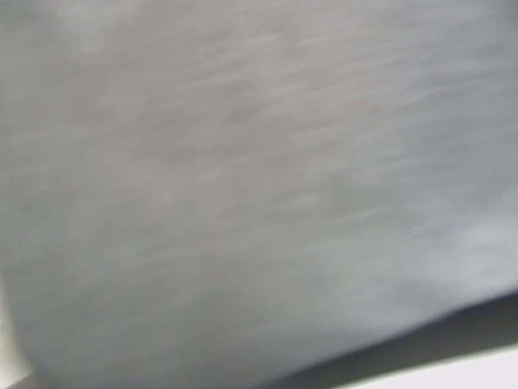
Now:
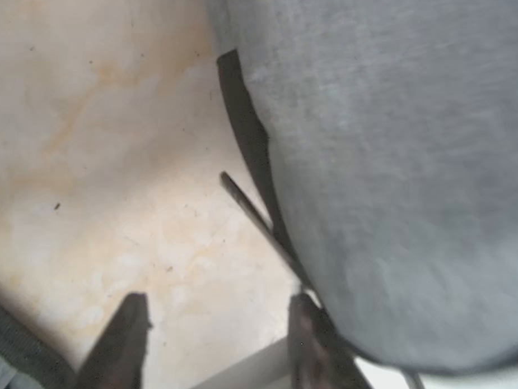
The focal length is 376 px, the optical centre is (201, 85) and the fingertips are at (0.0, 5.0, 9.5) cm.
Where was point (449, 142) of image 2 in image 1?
[203, 72]
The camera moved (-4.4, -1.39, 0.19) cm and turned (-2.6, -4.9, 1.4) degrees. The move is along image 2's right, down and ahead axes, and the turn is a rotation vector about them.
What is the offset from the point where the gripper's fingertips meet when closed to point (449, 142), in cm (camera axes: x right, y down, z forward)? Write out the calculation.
Same point in image 1: (203, 72)
Lens distortion: small
Corrected for the turn = (203, 72) rotated by (2.6, 4.9, -1.4) degrees = (235, 54)
Disparity in x = 235 - 449 = -214 px
Pixels from centre = 235 - 201 = 34 px
Depth = (focal length * move right - pixels from centre * move ahead) / disparity = (376 * (-4.4) - 34 * 0.19) / (-214) = (-1654.4 - 6.46) / (-214) = -1660.86 / (-214) = 7.8 cm
Right of the camera = (x - centre x) * depth / focal length = (449 - 201) * 7.8 / 376 = 5.1 cm
Down from the camera = (y - centre y) * depth / focal length = (142 - 85) * 7.8 / 376 = 1.2 cm
Offset = (right, down, depth) - fingertips = (5.1, 1.2, 7.8) - (0.0, 5.0, 9.5) = (5.1, -3.8, -1.7) cm
Is that point where the fingertips would close? no
